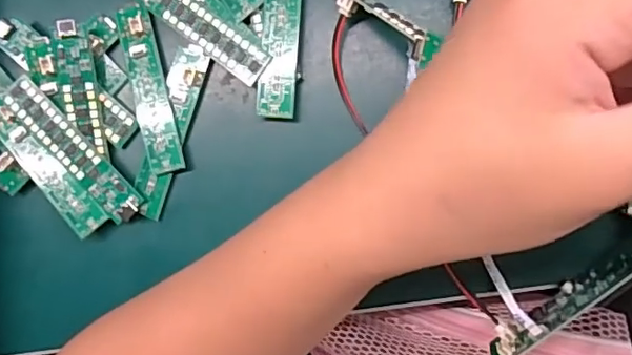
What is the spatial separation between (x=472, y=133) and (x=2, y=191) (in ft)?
0.81

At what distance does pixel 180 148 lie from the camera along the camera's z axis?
279 mm

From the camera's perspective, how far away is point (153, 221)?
0.28m

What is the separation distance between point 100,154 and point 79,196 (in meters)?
0.02

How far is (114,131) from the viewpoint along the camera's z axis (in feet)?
0.93

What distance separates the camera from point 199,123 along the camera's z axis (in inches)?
11.14

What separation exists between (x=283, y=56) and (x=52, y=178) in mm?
126

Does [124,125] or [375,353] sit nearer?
[124,125]

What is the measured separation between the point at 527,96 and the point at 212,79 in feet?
0.59

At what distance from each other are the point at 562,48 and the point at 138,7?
216 mm

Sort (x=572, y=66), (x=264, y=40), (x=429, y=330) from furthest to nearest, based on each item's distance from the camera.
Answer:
(x=429, y=330)
(x=264, y=40)
(x=572, y=66)

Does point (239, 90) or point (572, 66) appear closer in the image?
point (572, 66)

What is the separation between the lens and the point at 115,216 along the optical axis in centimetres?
28.2

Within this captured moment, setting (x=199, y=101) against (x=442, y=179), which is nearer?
(x=442, y=179)

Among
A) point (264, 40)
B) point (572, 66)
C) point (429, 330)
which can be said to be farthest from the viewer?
point (429, 330)

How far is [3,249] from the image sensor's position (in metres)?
0.29

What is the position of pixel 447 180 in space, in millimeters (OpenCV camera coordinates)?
(31, 0, 142)

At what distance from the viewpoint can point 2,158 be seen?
28.2 cm

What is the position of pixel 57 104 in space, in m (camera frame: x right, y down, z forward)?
(-0.125, -0.036, 0.278)

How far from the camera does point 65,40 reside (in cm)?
27.4

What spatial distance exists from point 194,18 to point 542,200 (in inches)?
7.57

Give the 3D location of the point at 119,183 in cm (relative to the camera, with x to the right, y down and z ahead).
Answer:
(-9.5, 0.2, 28.0)

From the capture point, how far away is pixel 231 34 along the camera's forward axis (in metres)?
0.27
